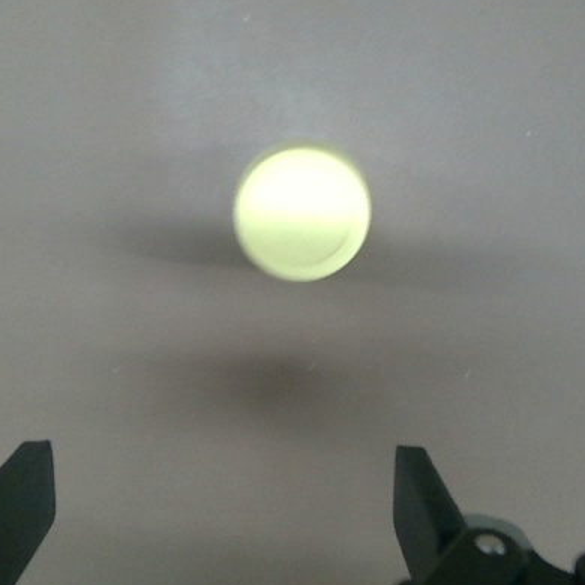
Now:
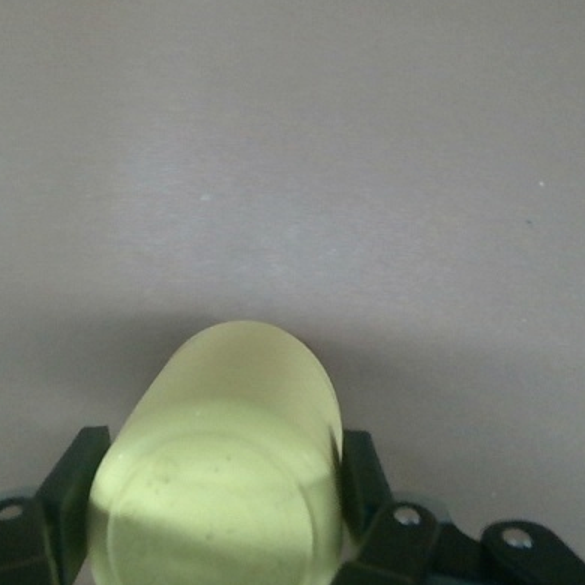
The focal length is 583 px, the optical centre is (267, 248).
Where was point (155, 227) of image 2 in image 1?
[207, 45]
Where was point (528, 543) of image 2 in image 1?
on the gripper
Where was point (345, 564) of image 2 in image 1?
on the gripper
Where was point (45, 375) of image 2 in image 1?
[144, 160]
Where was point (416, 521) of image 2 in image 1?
on the gripper
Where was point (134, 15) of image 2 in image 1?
out of view
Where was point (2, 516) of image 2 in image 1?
on the gripper
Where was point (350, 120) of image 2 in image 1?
out of view
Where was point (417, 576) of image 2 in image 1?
on the gripper
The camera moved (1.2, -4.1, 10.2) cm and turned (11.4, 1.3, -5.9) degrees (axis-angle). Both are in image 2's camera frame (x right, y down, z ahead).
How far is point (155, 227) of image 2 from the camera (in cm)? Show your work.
Match in image 1: (207, 45)
Lens distortion: small
Corrected for the turn = (207, 45) rotated by (-11.4, -1.3, 5.9) degrees = (211, 162)
Disparity in y = 162 - 227 = -65 px
Pixels from centre = 162 - 248 = -86 px
Depth = (focal length * move down - pixels from centre * move ahead) / disparity = (583 * (-4.1) - (-86) * 10.2) / (-65) = (-2390.3 - (-877.2)) / (-65) = -1513.1 / (-65) = 23.3 cm
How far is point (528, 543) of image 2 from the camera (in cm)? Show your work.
Match in image 1: it moves with the camera, so can't triangulate
Depth by eye ~ 10.2 cm
